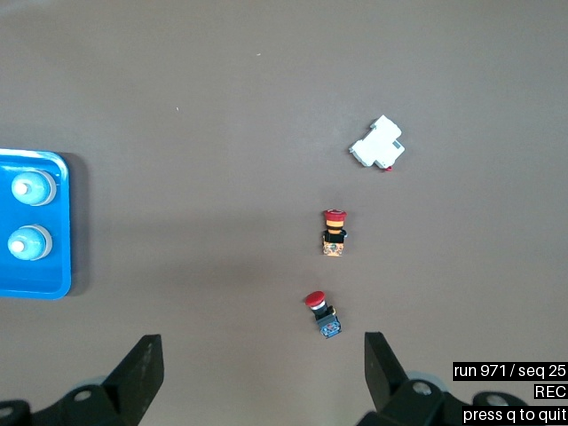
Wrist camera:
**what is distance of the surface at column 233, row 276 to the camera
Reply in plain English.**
I'd estimate 63.1 cm.

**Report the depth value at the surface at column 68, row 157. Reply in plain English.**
About 60.9 cm from the camera.

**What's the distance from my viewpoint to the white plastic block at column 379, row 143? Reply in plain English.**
It's about 56.0 cm away.

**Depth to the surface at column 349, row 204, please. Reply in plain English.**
Around 60.8 cm.

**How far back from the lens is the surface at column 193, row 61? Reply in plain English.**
It's 58.2 cm away.

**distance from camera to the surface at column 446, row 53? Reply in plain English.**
It's about 57.1 cm away.

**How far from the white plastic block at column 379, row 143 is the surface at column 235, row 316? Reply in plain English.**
Best guess: 40.1 cm.

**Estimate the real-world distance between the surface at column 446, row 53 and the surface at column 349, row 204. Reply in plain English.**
Roughly 29.9 cm.

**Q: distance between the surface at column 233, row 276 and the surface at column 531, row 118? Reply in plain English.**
I get 58.7 cm.

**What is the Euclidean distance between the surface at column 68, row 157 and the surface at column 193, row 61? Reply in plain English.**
Just about 28.2 cm.

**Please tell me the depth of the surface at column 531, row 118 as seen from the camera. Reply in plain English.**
Roughly 58.1 cm.

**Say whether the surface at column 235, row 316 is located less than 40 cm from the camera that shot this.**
No.

